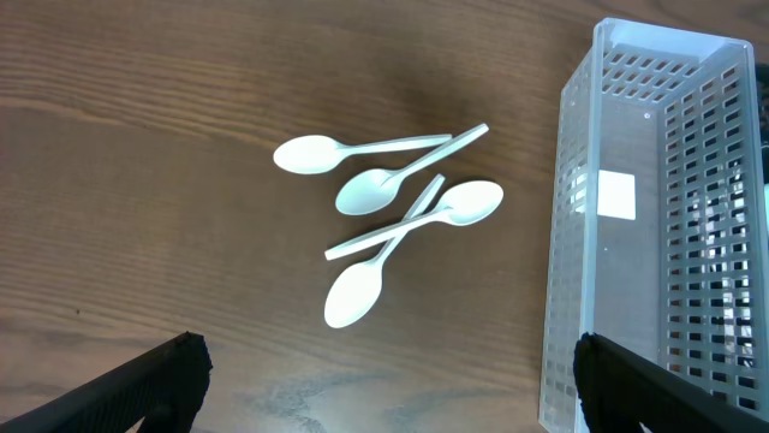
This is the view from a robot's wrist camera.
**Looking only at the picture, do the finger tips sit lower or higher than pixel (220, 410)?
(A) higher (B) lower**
(A)

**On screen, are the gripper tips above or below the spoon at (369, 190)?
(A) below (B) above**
(A)

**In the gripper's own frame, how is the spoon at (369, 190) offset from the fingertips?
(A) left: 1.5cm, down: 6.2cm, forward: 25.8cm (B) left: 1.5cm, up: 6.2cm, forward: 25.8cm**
(A)

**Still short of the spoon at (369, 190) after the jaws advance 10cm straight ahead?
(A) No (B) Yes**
(B)

